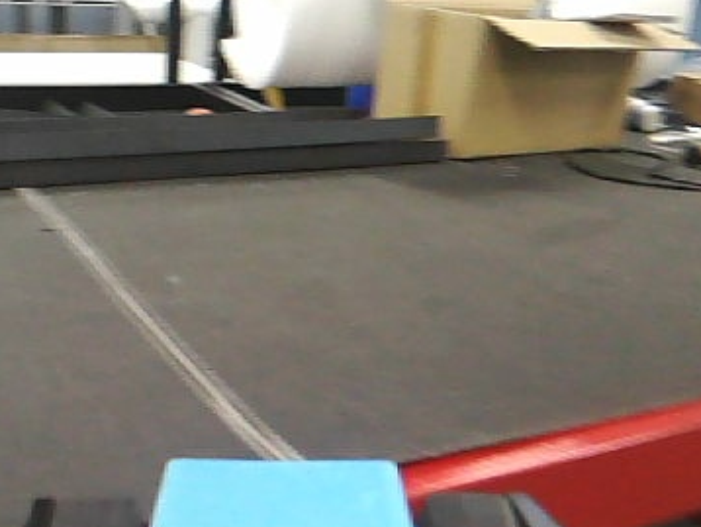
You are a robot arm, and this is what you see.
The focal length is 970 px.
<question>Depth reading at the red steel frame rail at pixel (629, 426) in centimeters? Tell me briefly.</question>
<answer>Measured from the camera, the red steel frame rail at pixel (629, 426) is 83.6 cm away.</answer>
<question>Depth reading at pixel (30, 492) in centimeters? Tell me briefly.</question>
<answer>Measured from the camera, pixel (30, 492) is 64.0 cm away.</answer>
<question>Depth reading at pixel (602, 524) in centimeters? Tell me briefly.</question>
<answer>Measured from the camera, pixel (602, 524) is 82.0 cm away.</answer>
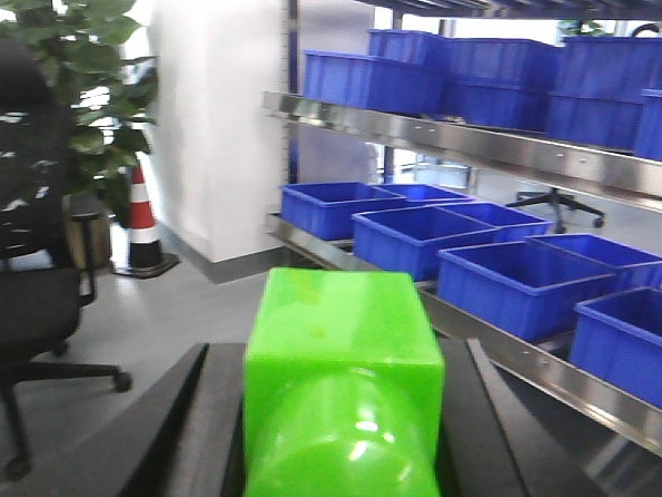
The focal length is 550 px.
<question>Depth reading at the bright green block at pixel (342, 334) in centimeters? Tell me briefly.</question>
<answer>Measured from the camera, the bright green block at pixel (342, 334) is 9.0 cm away.</answer>
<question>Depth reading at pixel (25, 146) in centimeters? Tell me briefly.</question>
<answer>Measured from the camera, pixel (25, 146) is 167.5 cm away.</answer>
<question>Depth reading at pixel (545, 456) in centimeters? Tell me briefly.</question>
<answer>Measured from the camera, pixel (545, 456) is 8.0 cm away.</answer>
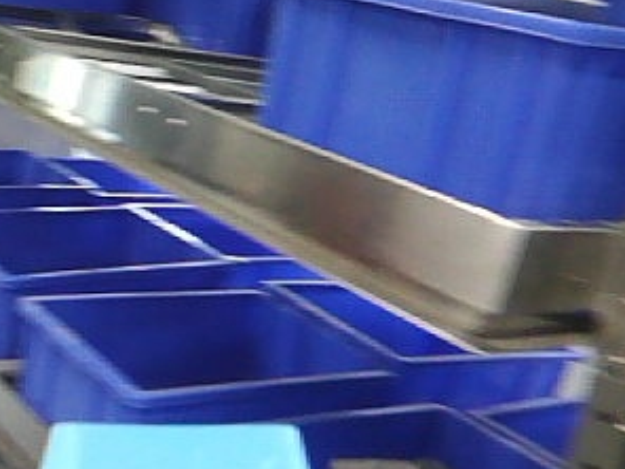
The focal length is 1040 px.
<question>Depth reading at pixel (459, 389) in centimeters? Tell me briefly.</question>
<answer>Measured from the camera, pixel (459, 389) is 163.7 cm away.</answer>
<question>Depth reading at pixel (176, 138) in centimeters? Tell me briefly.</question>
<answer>Measured from the camera, pixel (176, 138) is 111.4 cm away.</answer>
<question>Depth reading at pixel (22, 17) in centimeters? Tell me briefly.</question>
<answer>Measured from the camera, pixel (22, 17) is 176.1 cm away.</answer>
